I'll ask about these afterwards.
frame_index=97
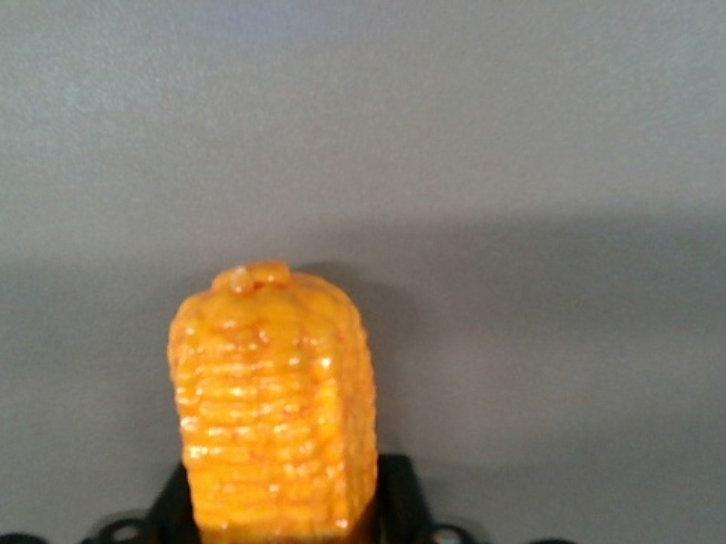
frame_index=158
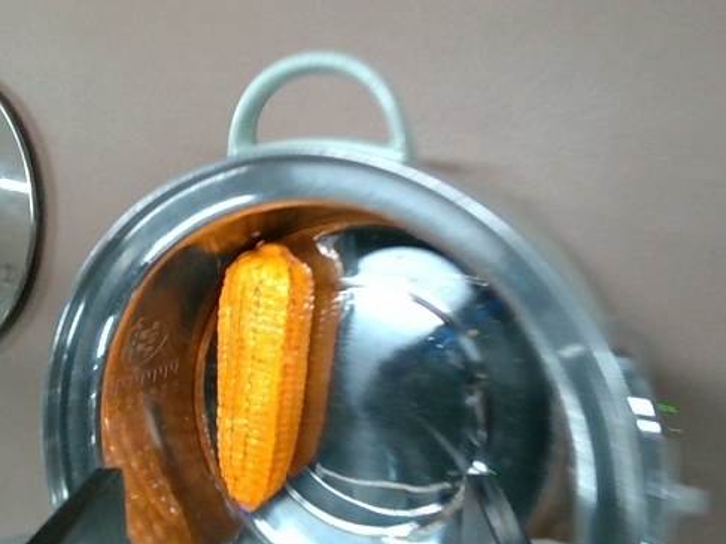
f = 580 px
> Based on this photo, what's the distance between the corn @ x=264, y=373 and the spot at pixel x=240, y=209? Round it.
Approximately 9 cm.
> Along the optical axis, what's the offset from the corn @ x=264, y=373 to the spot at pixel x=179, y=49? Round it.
The spot at pixel x=179, y=49 is farther by 10 cm.
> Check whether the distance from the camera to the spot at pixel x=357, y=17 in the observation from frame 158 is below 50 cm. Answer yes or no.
yes
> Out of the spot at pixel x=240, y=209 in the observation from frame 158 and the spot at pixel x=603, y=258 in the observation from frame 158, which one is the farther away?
That's the spot at pixel x=603, y=258 in the observation from frame 158.
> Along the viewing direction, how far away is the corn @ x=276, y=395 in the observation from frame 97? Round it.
Somewhere near 11 cm.
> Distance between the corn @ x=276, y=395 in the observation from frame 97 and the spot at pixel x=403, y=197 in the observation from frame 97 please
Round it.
6 cm
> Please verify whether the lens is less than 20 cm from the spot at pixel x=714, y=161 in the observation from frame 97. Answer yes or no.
yes
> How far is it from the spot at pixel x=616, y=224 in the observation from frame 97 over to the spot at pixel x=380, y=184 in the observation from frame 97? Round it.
Around 6 cm, point to point.
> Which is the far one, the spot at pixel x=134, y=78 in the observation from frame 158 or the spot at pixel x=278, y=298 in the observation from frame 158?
The spot at pixel x=134, y=78 in the observation from frame 158.
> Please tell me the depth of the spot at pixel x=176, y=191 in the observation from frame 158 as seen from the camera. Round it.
22 cm or so.
